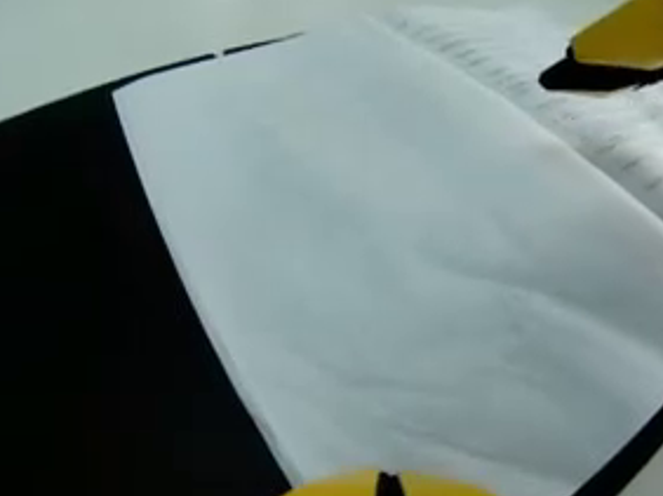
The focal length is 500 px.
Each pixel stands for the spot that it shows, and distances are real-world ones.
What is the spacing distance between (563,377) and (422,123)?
0.472 feet

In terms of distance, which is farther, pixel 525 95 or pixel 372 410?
pixel 525 95

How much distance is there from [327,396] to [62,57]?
329 mm

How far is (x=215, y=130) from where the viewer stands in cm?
23.5

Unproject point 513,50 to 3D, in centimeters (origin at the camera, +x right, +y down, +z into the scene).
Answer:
(12.5, -13.9, 31.1)

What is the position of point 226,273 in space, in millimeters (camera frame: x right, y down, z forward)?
(-37, 9, 171)

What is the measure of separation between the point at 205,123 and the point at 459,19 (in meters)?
0.226

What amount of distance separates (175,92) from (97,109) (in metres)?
0.048

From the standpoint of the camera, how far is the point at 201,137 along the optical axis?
9.10 inches

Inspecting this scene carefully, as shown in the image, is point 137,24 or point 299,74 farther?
point 137,24

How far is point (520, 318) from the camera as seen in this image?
0.511 ft

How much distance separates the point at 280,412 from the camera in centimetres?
13.5

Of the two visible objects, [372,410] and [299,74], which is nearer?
[372,410]

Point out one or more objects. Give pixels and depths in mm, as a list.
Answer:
- black cover (81, 389): 138 mm

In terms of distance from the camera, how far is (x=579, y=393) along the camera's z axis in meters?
0.135

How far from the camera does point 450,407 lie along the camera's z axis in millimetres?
135

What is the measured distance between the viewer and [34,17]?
0.402 m

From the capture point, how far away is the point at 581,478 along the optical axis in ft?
0.385
